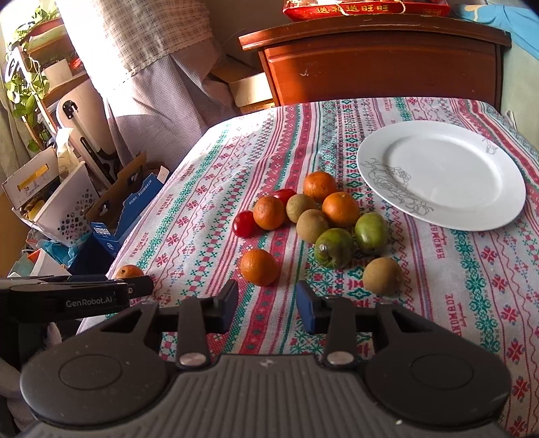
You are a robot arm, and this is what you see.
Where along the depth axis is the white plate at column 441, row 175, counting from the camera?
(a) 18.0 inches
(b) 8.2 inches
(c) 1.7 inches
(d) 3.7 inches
b

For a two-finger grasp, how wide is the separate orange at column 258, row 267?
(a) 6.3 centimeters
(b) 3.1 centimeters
b

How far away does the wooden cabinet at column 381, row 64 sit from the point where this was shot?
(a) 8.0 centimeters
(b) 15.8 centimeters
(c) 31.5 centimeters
c

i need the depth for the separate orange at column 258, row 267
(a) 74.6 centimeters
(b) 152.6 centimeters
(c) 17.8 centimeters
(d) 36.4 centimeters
c

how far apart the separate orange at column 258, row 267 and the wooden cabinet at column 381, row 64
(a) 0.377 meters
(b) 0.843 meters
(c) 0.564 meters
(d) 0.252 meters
a

